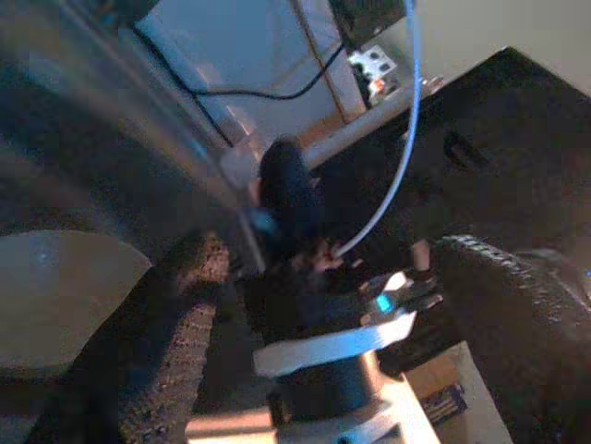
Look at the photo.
Depth check: which is nearer the camera, the spot at (253, 35) or the point at (56, 297)?
Answer: the point at (56, 297)
Using depth, how far is the point at (56, 297) from the spot at (200, 310), in centimetres?
Answer: 31.2 centimeters
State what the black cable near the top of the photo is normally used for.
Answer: A cable like that is normally used to carry power or data.
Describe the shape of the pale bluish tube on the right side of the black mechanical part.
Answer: It is long, thin and curved.
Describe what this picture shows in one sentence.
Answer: A blurry, dim view shows dark textured gripper fingers around a black mechanical part with white bands, with a pale curved tube, a black cable and a cluttered dark surface around it.
How far into the scene is the spot at (290, 36), counting from the camera, in centimetres?
Answer: 51.9 centimeters
